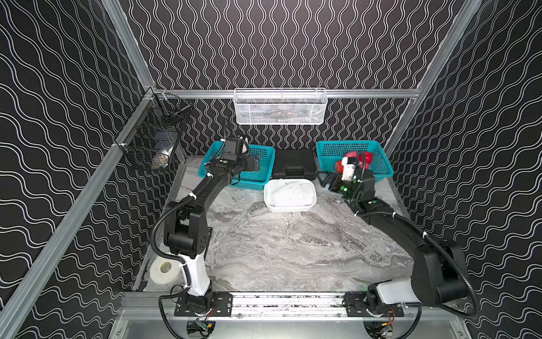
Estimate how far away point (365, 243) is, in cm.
90.8
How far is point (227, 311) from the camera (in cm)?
74.4
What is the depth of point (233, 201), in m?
1.040
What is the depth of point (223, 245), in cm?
90.4
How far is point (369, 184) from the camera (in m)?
0.651
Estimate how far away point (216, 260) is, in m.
0.866
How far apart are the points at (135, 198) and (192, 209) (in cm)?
49.4
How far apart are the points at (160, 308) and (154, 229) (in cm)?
41.7
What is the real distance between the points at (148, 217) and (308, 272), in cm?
72.3
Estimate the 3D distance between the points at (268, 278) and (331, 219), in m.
0.390
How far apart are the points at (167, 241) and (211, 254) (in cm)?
39.4
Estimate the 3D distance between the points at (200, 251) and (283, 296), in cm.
42.4
